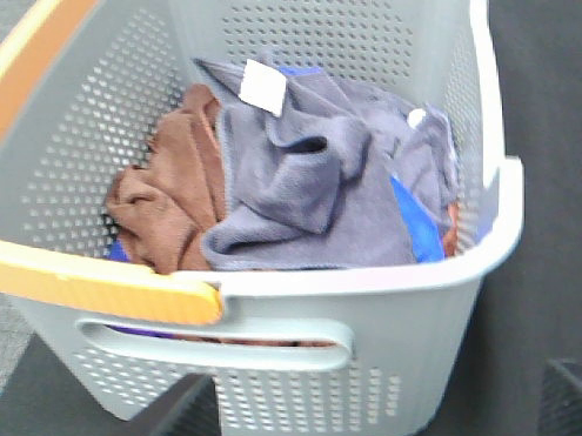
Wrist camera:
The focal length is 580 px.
Is the towel at pixel (x=315, y=175) aligned with the gripper to within 50mm, going by the line the gripper points along?
yes
Which lateral direction in the image, right or left, should the blue cloth at pixel (x=416, y=222) be shifted to align with the gripper?
left
Say whether the orange bar appears up or down from the brown cloth at pixel (x=169, y=193) in the image.
down
Determine whether the brown cloth at pixel (x=169, y=193) is down or up from the grey perforated basket at pixel (x=353, y=319) in the image.
up
